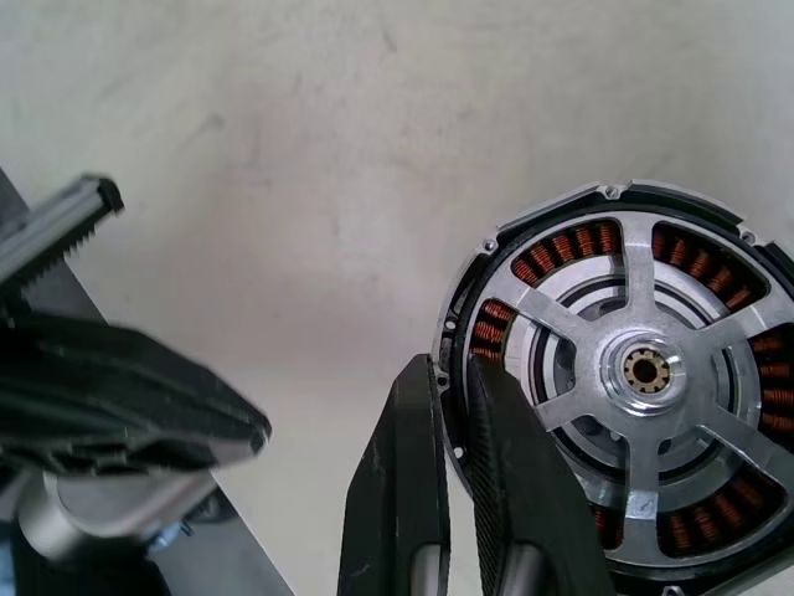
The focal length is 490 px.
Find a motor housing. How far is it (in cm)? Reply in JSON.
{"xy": [553, 257], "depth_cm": 10.1}
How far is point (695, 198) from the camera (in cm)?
9.5
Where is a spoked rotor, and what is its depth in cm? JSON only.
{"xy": [648, 369], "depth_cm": 9.0}
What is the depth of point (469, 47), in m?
0.172
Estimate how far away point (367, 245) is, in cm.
17.3
